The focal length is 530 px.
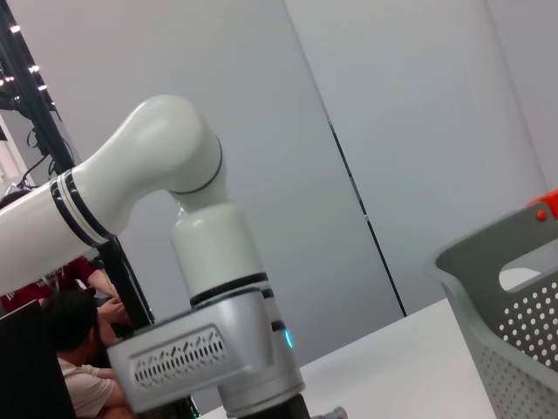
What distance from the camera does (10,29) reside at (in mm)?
817

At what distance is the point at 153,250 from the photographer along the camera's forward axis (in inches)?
32.87

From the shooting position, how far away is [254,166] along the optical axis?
0.841 metres

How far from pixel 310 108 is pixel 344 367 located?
395mm

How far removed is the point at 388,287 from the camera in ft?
2.921

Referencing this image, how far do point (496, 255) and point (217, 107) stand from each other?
0.508 metres

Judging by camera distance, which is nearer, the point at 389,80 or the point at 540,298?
the point at 540,298

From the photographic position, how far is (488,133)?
0.870m

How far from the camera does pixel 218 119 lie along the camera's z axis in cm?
82.5

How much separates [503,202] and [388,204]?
19.5cm

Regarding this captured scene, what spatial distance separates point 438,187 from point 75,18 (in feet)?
2.034

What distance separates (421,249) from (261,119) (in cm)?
34.3

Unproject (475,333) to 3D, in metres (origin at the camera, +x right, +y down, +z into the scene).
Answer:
(0.127, 0.081, 0.354)

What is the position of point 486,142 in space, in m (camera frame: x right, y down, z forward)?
(0.331, -0.114, 0.872)

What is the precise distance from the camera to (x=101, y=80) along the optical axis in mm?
802

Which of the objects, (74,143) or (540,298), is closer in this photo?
(540,298)

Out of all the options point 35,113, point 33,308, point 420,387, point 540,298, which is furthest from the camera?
point 35,113

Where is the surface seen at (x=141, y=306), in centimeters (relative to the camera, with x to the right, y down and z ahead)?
(-30.6, 20.2, 113.9)

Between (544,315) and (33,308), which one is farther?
(33,308)

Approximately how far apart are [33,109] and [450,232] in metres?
0.771

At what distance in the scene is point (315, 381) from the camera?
0.721 metres

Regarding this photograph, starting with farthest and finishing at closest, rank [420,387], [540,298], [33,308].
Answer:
[33,308], [420,387], [540,298]

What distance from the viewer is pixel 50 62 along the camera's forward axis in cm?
79.2
